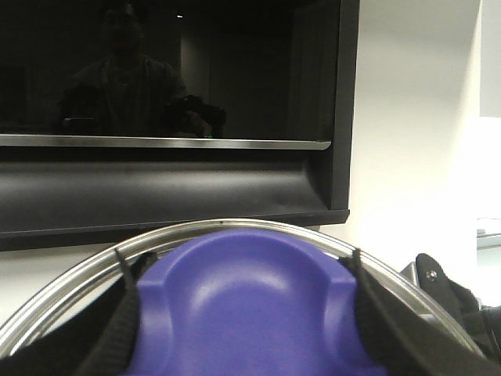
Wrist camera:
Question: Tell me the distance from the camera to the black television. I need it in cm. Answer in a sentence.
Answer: From where the picture was taken, the black television is about 49.7 cm away.

